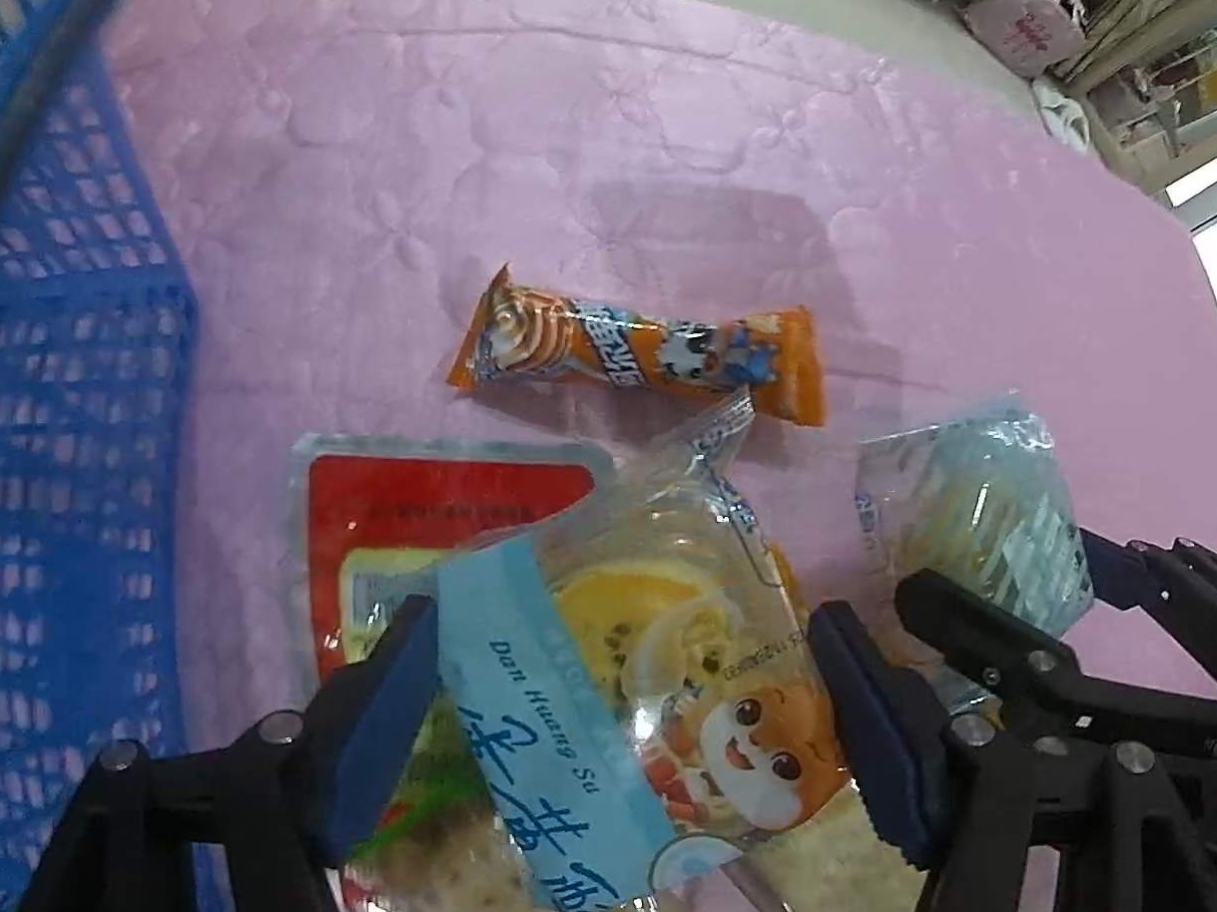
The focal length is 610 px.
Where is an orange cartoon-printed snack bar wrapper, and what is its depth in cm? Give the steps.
Location: (637, 357)
Endpoints: (468, 327), (821, 361)
Size in pixels = sqrt((821 - 468)**2 + (361 - 327)**2) = 355 px
True size ~ 10.3 cm
Distance from the camera = focal length * true size / size in pixels = 610 * 10.3 / 355 = 17.7 cm
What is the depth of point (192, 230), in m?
0.159
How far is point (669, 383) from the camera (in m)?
0.169
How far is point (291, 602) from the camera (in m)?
0.146
